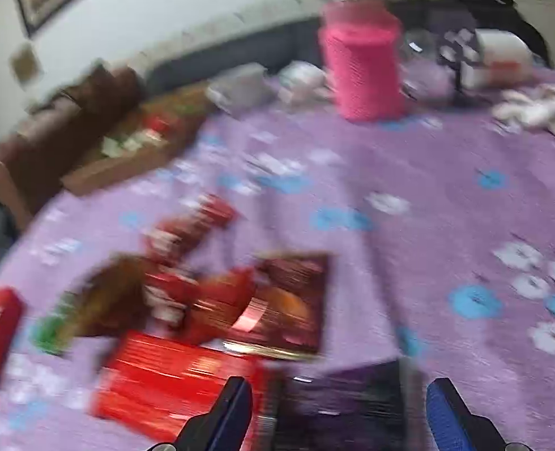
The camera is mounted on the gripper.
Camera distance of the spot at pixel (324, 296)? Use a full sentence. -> The distance between the lens and the spot at pixel (324, 296) is 18.8 cm.
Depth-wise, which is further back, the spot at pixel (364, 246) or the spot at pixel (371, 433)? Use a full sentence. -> Seen from the camera, of the spot at pixel (364, 246) and the spot at pixel (371, 433) the further one is the spot at pixel (364, 246).
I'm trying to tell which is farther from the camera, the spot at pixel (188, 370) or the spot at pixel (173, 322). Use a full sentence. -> Ranking the spot at pixel (188, 370) and the spot at pixel (173, 322) by depth, the farther comes out as the spot at pixel (173, 322).
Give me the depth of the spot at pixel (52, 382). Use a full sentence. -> Along the camera's viewing axis, the spot at pixel (52, 382) is 20.6 cm out.
